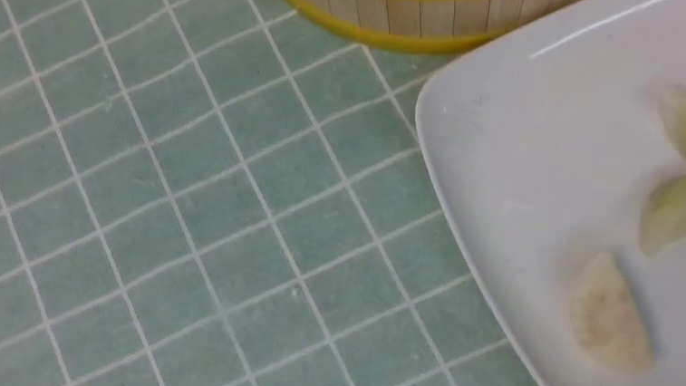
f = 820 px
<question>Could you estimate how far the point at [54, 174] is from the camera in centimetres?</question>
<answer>Approximately 48.8 centimeters</answer>
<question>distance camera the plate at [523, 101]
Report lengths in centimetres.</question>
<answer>Approximately 46.2 centimeters</answer>
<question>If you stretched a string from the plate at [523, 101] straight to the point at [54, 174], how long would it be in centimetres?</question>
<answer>Approximately 27.7 centimeters</answer>
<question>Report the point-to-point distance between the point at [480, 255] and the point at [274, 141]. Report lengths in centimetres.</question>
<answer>Approximately 13.7 centimeters</answer>
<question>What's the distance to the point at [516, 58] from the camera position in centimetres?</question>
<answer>Approximately 46.4 centimeters</answer>
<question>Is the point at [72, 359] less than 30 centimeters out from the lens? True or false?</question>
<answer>False</answer>
